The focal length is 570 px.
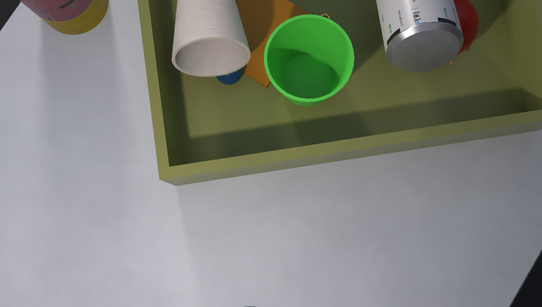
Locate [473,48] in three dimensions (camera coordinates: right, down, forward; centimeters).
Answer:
(21.4, -11.0, 59.7)

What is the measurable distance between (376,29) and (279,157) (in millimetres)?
193

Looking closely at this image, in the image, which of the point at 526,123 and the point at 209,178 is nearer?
the point at 526,123

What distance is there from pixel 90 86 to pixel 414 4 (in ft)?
1.139

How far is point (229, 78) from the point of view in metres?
0.572

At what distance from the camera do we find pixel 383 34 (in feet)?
1.636

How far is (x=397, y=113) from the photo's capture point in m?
0.591

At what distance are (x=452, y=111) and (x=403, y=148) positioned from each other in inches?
2.86

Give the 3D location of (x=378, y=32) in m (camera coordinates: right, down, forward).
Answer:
(0.115, -0.129, 0.603)

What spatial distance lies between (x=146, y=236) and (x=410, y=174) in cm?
28.1

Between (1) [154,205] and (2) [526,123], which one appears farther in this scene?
(1) [154,205]

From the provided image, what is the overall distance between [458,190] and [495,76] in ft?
0.416

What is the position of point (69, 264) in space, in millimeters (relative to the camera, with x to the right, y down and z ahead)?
(-208, 115, 585)

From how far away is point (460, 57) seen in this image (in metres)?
0.597

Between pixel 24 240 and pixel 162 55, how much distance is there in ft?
0.791

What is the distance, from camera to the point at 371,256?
0.575 m

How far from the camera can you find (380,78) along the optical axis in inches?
23.49

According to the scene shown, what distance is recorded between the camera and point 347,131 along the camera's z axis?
23.24 inches

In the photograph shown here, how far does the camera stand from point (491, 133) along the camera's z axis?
0.553 m

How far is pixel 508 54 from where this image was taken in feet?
1.952
